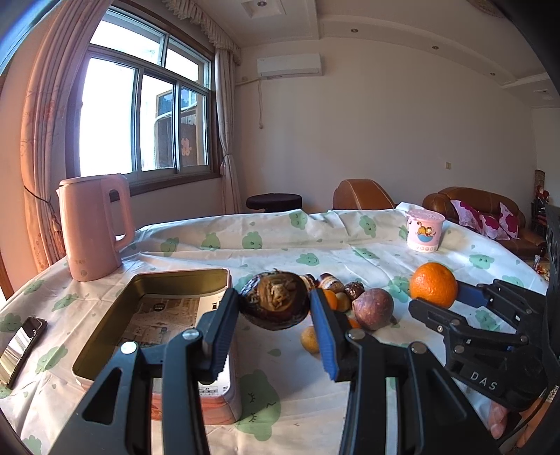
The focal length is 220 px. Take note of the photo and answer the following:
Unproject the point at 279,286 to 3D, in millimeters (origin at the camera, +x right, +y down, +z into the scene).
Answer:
(3, 24, 111)

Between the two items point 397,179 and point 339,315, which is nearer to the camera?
point 339,315

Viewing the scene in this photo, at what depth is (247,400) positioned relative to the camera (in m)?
0.144

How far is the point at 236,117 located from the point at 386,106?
1879mm

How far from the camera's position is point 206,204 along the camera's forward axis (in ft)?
6.851

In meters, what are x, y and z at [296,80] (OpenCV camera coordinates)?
(0.280, -1.947, 2.086)

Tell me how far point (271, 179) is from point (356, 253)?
90.00 inches

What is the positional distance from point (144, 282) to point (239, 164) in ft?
8.116

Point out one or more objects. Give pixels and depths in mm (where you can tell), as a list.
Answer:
- phone (19, 346)
- pink kettle (92, 227): 318 mm
- purple fruit (372, 308): 203 mm
- open pink tin box (105, 329): 165 mm

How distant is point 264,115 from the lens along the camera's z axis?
232.0cm

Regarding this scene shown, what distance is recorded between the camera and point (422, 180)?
2145 millimetres

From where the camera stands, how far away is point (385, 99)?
192.1cm

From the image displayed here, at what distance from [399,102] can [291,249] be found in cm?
269.0

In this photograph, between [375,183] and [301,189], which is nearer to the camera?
[375,183]

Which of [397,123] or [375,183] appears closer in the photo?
[375,183]

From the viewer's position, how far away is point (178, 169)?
5.653ft

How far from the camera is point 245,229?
1.569 feet

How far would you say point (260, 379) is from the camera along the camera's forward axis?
16.5 centimetres
